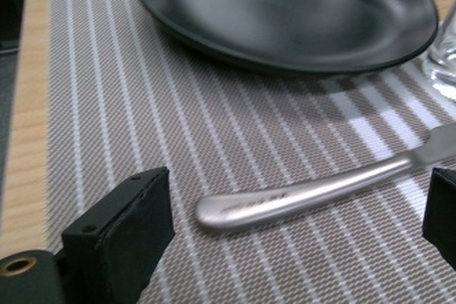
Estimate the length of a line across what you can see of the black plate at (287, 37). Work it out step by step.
Real size ~ 15.9 cm
Edge pixels: (174, 37), (434, 37)
Apparent size = 434 - 174 = 260 px
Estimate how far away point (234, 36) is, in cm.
19.9
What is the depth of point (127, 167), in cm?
13.8
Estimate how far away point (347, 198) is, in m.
0.142
